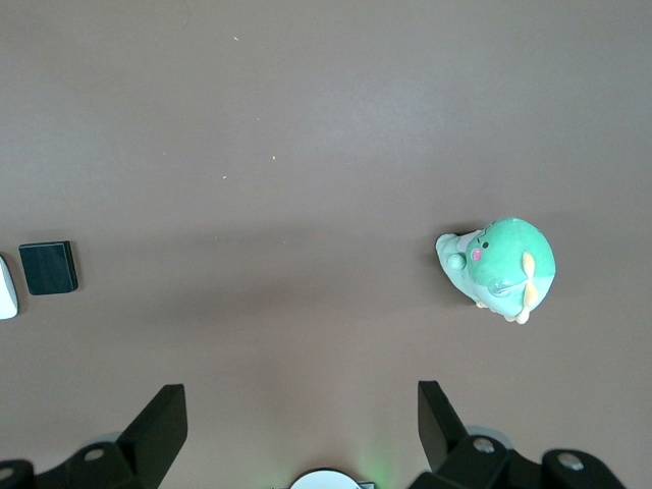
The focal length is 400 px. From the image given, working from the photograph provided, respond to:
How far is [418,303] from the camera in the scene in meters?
0.656

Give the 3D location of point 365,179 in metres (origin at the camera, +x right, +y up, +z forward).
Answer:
(0.057, 0.103, 0.614)

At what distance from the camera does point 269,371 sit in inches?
26.88

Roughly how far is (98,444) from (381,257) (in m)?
0.553

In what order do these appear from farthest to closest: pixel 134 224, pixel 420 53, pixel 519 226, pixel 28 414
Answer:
pixel 28 414 → pixel 134 224 → pixel 420 53 → pixel 519 226

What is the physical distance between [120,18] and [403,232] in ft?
1.726

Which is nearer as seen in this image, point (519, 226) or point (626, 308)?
point (519, 226)

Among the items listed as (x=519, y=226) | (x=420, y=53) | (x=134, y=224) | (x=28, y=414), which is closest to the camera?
(x=519, y=226)

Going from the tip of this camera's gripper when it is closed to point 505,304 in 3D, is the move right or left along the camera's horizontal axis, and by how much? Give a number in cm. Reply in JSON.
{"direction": "right", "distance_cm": 23.1}

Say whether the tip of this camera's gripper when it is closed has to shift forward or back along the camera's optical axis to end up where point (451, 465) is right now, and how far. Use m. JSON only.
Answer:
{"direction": "back", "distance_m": 0.064}

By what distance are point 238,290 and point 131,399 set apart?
0.941 feet

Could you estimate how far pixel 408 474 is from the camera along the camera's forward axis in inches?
28.65

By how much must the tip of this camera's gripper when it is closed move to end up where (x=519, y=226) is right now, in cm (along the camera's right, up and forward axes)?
(24.2, 8.3, 31.2)

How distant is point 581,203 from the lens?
62.1cm

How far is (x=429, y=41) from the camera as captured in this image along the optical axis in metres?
0.571

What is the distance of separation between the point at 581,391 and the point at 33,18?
105.9 centimetres

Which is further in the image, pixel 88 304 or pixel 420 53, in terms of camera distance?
pixel 88 304

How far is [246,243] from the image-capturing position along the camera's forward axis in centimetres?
63.5

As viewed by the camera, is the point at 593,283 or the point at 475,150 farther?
the point at 593,283

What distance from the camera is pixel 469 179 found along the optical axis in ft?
2.013

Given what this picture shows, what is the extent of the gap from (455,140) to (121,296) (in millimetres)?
596

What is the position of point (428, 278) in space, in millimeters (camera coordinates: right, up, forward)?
(164, -53, 647)

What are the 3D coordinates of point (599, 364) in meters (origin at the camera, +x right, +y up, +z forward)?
(0.472, -0.206, 0.680)

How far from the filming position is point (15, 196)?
61.9 centimetres

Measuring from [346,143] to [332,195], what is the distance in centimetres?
8.2

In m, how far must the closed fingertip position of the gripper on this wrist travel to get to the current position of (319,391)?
0.563

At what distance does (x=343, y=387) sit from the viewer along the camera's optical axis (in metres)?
0.689
